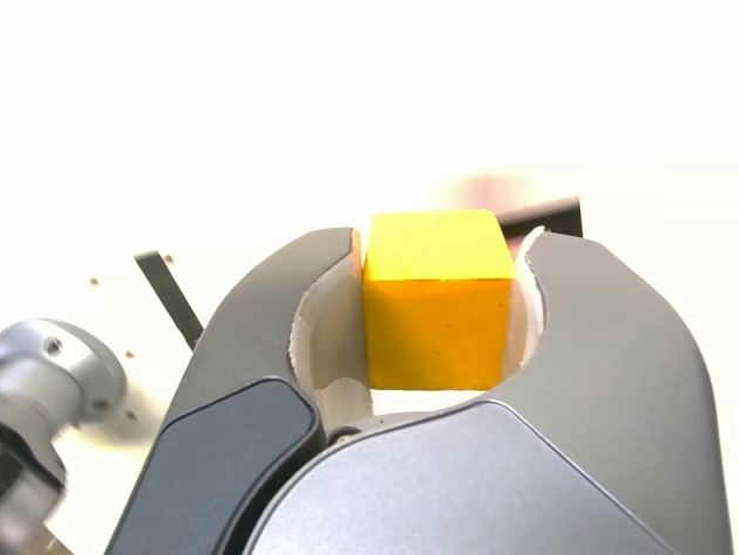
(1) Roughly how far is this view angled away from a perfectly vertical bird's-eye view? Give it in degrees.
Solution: 29
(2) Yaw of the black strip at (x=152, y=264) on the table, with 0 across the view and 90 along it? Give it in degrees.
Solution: 71
